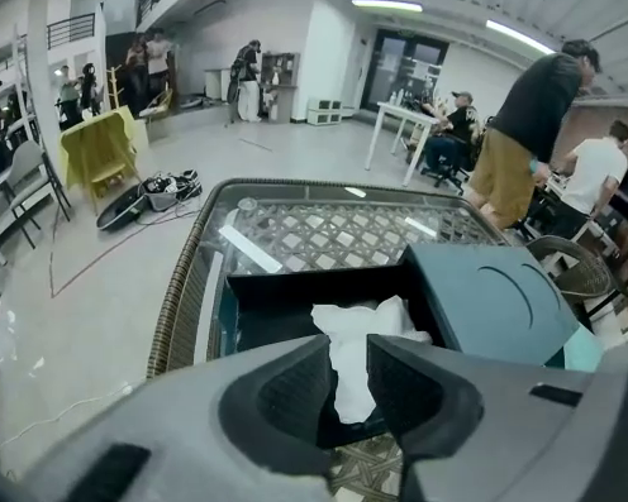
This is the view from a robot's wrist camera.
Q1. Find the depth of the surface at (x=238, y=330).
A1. Its depth is about 17 cm.

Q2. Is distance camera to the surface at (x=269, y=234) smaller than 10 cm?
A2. no

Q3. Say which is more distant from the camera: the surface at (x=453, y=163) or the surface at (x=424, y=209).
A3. The surface at (x=453, y=163) is the farther one.

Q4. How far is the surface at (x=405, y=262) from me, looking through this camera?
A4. The surface at (x=405, y=262) sits about 18 cm away.

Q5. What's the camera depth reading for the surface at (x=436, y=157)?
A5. I'd estimate 202 cm.

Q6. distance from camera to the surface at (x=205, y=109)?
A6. Approximately 277 cm.

